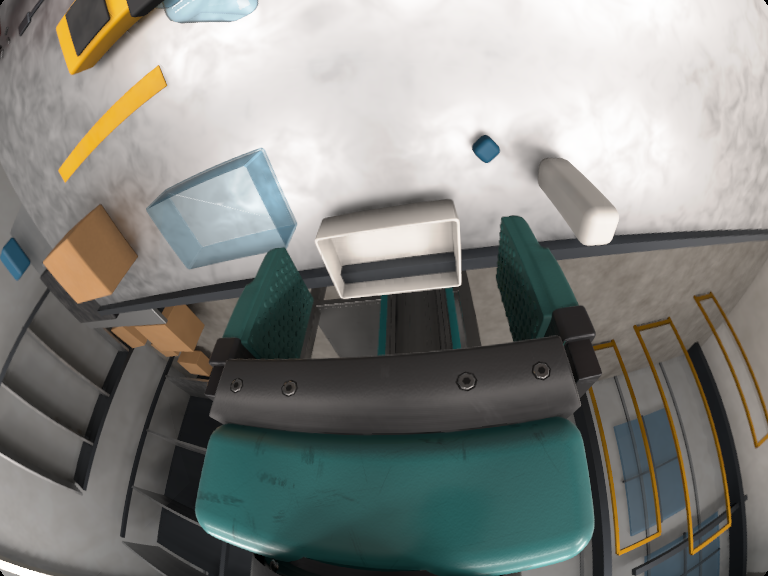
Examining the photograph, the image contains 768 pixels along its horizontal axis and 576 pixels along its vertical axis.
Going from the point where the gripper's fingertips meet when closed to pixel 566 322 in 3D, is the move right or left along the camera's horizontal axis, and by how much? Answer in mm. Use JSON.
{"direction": "right", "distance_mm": 46}

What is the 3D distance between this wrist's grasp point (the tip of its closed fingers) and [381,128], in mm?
267

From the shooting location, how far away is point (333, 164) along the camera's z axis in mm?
360

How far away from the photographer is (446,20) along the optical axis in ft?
0.701

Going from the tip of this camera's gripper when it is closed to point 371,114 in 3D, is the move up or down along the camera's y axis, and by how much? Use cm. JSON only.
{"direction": "up", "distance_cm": 20.0}

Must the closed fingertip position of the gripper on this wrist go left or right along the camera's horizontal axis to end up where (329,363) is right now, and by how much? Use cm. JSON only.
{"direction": "left", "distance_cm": 1.9}

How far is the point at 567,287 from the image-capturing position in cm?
7.8

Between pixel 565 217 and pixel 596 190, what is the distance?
5.2 centimetres

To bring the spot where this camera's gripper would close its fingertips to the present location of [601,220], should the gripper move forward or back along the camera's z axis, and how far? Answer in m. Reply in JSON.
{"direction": "forward", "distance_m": 0.099}

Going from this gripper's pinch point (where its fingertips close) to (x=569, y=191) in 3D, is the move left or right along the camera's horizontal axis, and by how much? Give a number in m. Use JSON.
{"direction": "right", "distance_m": 0.205}

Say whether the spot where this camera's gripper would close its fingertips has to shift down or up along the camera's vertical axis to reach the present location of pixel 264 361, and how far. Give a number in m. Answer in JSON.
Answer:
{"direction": "down", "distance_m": 0.033}

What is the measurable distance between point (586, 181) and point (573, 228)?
6.6 cm

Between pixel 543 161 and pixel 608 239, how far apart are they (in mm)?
142

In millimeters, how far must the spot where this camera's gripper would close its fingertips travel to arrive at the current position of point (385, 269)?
337

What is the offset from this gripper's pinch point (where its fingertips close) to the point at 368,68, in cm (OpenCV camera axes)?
(-2.3, -24.1, 13.3)

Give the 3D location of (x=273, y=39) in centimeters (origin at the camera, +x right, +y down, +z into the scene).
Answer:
(-12.9, -29.1, 22.9)

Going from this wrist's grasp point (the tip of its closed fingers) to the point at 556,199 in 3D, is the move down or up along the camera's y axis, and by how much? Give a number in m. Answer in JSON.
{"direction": "up", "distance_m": 0.097}

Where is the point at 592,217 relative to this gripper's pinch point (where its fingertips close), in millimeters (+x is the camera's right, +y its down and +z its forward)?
(206, -60, 102)

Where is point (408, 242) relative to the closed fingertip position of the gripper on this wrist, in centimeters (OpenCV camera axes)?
(3.4, -6.0, 32.1)

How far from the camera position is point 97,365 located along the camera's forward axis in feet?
6.465
